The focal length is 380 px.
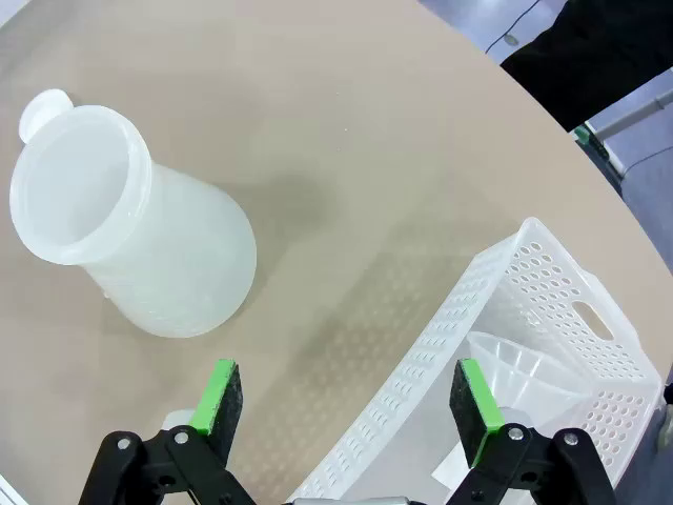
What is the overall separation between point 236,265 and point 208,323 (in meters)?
0.043

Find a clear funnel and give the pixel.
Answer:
[526, 363]

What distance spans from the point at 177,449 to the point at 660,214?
2.122 meters

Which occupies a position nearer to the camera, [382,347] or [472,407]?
[472,407]

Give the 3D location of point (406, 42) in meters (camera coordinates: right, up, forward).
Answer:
(0.063, 0.197, 0.306)

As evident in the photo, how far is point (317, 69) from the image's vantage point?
0.937ft

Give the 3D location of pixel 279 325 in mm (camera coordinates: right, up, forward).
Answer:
(-40, -45, 255)

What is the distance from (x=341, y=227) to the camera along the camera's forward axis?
0.272m

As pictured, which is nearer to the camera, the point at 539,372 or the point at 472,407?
the point at 472,407

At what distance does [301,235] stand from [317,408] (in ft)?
0.402

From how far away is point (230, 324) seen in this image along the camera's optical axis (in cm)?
25.0

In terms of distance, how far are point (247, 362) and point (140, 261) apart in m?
0.151

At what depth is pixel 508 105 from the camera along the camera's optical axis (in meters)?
0.318

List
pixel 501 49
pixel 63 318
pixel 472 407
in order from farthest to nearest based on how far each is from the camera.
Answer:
pixel 501 49 > pixel 63 318 > pixel 472 407

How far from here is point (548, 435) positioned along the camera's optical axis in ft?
0.926

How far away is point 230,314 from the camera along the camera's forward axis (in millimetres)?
242

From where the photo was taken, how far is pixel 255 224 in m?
0.262

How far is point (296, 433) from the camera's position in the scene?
247mm
